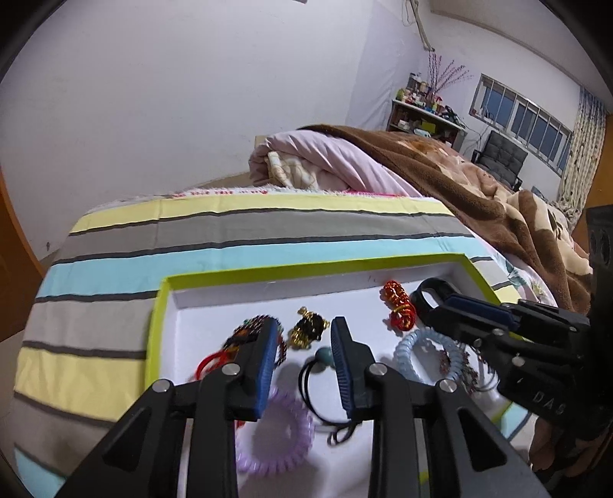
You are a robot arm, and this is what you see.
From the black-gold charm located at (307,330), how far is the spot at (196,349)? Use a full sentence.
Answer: The real-world distance between the black-gold charm located at (307,330) and the spot at (196,349) is approximately 7.5 cm.
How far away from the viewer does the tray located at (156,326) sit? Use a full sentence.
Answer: Seen from the camera, the tray located at (156,326) lies at a depth of 11.2 cm.
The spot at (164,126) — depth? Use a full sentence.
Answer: Measured from the camera, the spot at (164,126) is 78.0 cm away.
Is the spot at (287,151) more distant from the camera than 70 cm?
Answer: no
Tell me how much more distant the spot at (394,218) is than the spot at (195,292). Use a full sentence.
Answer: The spot at (394,218) is farther from the camera than the spot at (195,292) by 14.7 cm.
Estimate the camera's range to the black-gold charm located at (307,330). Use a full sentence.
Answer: The black-gold charm located at (307,330) lies at roughly 15.2 cm from the camera.
